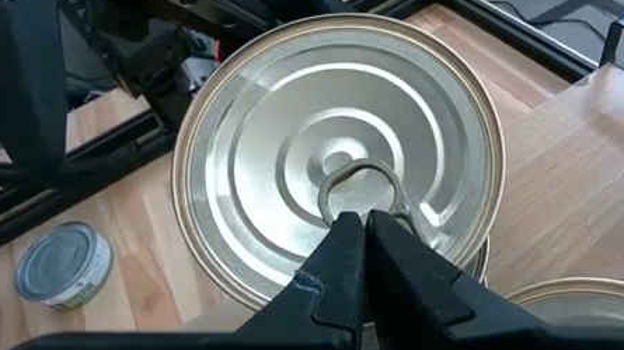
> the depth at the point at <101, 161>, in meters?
0.551
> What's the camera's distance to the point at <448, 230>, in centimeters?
13.3
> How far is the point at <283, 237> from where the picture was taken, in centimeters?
13.5
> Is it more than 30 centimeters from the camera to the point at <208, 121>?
no
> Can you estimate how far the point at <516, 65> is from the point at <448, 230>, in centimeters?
43.6
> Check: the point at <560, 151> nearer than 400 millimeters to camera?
yes
